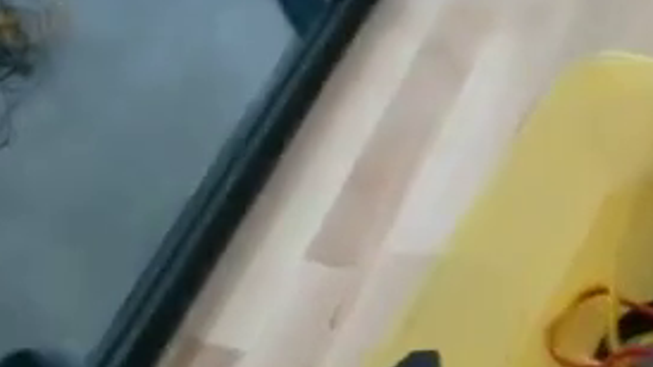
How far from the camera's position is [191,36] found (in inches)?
97.73

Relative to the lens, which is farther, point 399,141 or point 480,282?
point 399,141

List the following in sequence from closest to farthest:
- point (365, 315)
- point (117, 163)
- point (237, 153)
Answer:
point (365, 315) < point (237, 153) < point (117, 163)

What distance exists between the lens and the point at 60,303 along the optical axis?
1976 mm

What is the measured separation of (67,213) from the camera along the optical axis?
2.203 m

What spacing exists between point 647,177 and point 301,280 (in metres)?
0.177

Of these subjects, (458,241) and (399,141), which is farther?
(399,141)

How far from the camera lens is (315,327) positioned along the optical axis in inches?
14.60

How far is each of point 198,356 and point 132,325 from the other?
3.9cm

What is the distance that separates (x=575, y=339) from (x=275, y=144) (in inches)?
9.28

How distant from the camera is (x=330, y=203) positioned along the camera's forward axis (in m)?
0.422

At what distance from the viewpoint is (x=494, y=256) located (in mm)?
295

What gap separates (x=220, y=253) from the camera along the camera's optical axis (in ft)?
1.437

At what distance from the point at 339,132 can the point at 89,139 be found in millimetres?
2051

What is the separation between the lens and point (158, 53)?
8.236ft

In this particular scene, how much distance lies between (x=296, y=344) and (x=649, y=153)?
185 mm

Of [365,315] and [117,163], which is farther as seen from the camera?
[117,163]

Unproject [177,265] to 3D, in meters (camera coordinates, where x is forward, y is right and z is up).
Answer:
(0.427, -0.076, -0.044)

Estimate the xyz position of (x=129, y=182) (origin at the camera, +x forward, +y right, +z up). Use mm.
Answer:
(2156, -497, -3)

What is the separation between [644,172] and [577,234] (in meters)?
0.042

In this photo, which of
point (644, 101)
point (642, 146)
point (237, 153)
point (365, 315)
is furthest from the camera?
point (237, 153)

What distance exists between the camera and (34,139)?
2547mm

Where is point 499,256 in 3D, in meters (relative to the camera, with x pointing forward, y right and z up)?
(0.298, 0.068, -0.028)
